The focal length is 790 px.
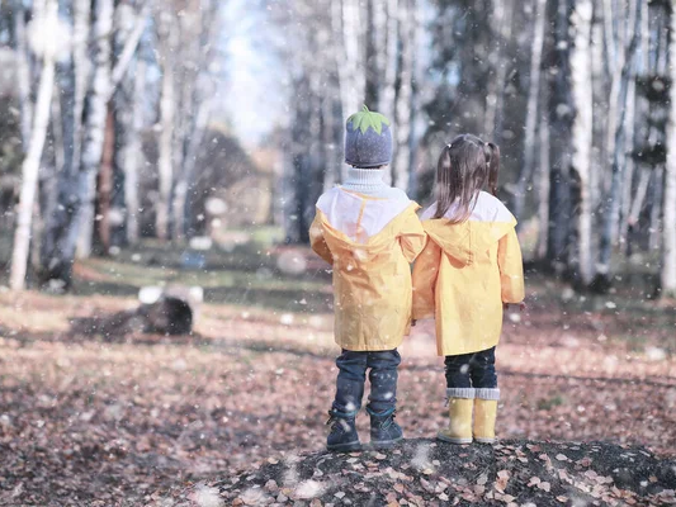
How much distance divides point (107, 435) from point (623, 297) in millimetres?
10474

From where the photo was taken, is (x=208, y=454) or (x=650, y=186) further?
(x=650, y=186)

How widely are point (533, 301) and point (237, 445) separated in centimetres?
887

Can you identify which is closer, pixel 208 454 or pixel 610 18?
pixel 208 454

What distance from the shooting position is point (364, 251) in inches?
181

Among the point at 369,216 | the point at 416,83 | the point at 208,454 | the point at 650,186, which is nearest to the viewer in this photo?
the point at 369,216

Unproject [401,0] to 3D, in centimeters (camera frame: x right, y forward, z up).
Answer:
(142, 1775, 567)

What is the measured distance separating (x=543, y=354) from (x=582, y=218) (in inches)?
201

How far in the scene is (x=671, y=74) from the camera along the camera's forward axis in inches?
531

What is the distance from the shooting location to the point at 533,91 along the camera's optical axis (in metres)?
21.2

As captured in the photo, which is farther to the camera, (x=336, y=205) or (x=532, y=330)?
(x=532, y=330)

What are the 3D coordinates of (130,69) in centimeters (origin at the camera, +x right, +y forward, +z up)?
(-639, 2416, 567)

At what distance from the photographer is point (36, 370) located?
8615 mm

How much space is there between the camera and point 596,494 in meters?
4.74

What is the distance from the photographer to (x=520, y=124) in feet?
94.7

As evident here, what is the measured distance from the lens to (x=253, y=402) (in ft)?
26.9

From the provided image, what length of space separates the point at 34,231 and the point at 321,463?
14.1m

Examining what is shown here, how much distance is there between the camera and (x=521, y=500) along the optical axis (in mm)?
4620

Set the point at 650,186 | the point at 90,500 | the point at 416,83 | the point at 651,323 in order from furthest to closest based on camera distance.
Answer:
1. the point at 650,186
2. the point at 416,83
3. the point at 651,323
4. the point at 90,500

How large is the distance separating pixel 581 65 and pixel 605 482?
10.8 m

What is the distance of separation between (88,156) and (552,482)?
34.6ft

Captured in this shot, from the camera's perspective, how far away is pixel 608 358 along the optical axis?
985 cm

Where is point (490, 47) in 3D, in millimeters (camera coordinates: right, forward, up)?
(4919, 25667, 6665)
